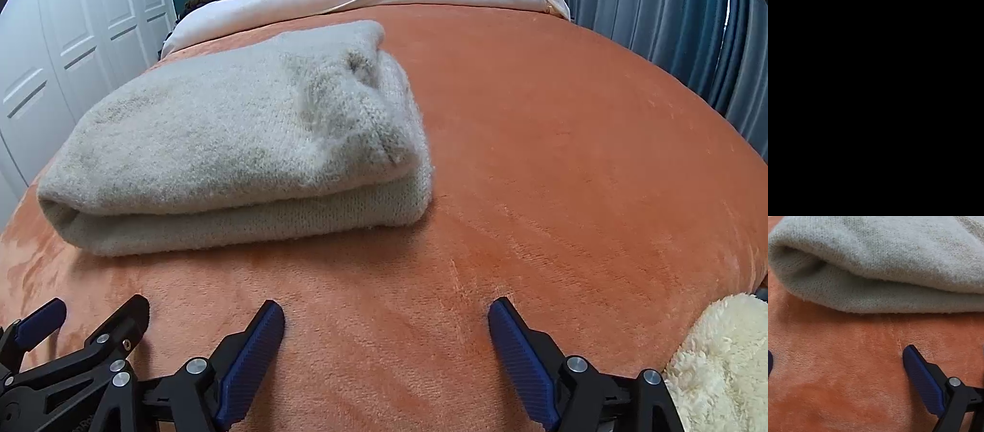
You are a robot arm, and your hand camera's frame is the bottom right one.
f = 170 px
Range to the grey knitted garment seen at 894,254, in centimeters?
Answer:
The grey knitted garment seen at 894,254 sits about 9.9 cm away.
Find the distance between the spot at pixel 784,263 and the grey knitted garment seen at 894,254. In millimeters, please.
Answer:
That's roughly 70 mm.
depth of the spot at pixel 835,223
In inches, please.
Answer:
Depth: 3.5 in.
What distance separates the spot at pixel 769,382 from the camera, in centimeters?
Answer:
That's 8.9 cm.
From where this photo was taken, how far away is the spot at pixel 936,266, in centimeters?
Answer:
I'd say 10.7 cm.
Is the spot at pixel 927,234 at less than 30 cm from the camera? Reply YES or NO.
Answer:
YES
